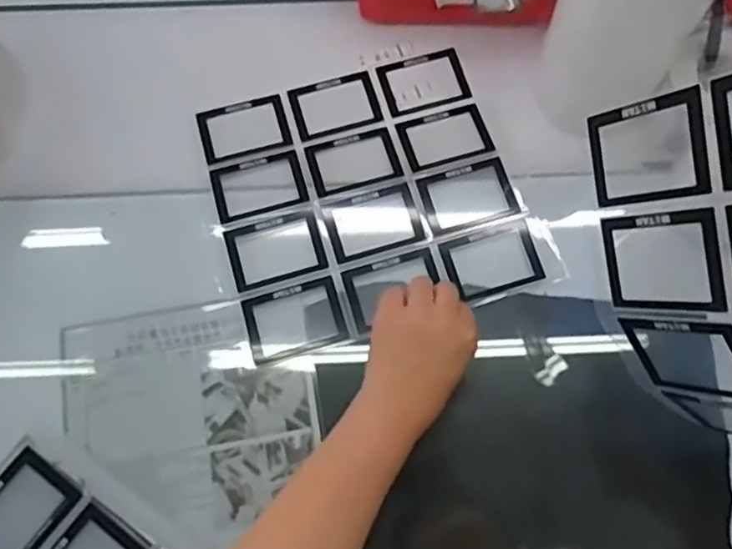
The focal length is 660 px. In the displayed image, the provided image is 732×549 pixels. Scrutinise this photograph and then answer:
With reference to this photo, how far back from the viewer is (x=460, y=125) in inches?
25.97

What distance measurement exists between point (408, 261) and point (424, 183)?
80 mm

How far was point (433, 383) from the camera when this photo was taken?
0.473m

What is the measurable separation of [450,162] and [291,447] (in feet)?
0.997

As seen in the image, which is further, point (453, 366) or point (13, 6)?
point (13, 6)

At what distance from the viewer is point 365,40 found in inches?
27.40

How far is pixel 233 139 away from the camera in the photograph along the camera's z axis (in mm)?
665

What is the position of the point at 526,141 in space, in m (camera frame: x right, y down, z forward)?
(0.159, -0.130, 0.641)

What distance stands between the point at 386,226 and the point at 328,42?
21.6cm

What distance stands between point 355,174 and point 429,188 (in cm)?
7.2

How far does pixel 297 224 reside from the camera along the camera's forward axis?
62.5 cm

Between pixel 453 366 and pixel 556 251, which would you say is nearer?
pixel 453 366

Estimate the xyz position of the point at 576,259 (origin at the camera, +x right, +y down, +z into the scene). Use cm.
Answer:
(19.3, -1.4, 59.6)

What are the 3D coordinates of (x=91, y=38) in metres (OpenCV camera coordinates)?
(-0.282, -0.245, 0.709)

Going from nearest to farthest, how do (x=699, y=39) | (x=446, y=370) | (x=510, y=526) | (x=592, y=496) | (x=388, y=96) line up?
(x=446, y=370)
(x=699, y=39)
(x=388, y=96)
(x=592, y=496)
(x=510, y=526)

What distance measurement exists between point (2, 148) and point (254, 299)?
0.292 meters

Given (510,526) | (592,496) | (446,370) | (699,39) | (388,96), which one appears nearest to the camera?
(446,370)

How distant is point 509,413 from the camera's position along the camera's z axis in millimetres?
880

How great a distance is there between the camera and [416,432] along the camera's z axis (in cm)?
46.4

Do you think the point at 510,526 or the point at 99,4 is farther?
the point at 510,526

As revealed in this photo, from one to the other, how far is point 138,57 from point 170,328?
294 mm

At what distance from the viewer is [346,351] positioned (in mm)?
597

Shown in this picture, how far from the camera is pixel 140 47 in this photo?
0.706 metres
